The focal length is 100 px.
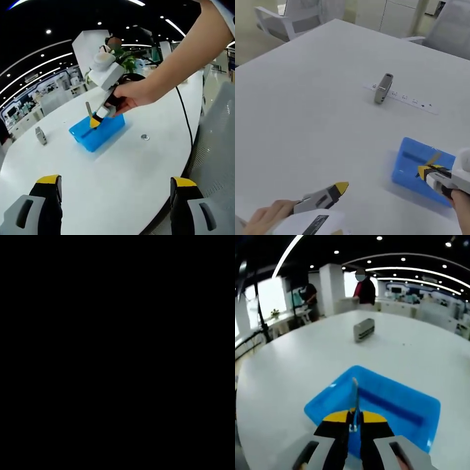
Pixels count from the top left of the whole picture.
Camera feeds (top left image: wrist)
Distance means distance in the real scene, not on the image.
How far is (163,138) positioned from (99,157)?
18.1 cm

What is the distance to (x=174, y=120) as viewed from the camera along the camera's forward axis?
309 mm

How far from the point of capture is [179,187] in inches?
2.52

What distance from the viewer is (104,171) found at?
0.715 feet

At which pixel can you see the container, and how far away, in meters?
(101, 134), 0.293 meters

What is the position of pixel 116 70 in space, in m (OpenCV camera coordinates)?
(-0.001, -0.098, 0.198)

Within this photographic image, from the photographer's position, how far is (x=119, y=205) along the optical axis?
13.7 centimetres

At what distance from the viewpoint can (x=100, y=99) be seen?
0.729 m

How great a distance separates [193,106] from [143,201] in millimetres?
398

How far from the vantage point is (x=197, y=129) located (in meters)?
0.241

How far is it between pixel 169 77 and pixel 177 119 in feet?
0.636

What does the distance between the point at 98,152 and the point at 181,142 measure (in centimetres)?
23.0

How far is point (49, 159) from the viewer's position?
29.8cm

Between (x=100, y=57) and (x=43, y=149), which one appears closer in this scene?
(x=100, y=57)

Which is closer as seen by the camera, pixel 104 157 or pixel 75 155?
pixel 104 157

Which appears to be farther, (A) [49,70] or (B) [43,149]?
(A) [49,70]

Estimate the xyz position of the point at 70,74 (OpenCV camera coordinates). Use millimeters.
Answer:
(-2490, -2359, 4843)

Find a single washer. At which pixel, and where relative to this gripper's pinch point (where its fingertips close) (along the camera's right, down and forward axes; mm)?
(145, 137), offset (76, -13, 170)

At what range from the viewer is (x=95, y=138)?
279 millimetres
